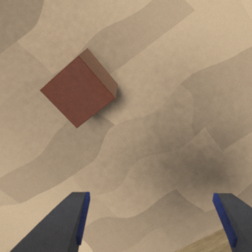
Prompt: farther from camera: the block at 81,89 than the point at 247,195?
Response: Nope.

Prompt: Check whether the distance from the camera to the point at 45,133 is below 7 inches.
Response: Nope.

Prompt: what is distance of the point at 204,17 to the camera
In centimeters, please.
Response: 22.4 centimeters.

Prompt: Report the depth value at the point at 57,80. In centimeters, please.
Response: 20.5 centimeters.

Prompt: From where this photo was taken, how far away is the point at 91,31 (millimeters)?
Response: 230 millimeters.

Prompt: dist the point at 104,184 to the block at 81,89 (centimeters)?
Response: 13.3 centimeters.

